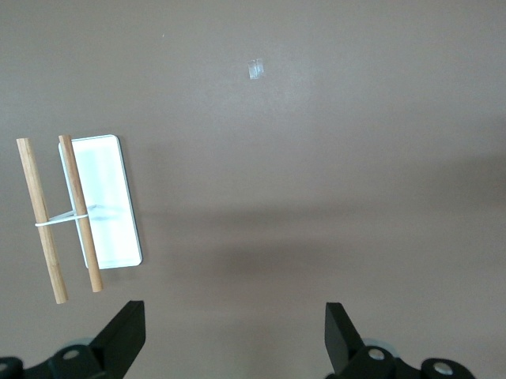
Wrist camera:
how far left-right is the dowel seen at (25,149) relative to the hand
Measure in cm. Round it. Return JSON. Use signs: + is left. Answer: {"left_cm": 30}
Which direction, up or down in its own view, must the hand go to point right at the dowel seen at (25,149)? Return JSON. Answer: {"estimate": "up"}
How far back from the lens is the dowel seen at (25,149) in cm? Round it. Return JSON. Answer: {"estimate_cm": 41}
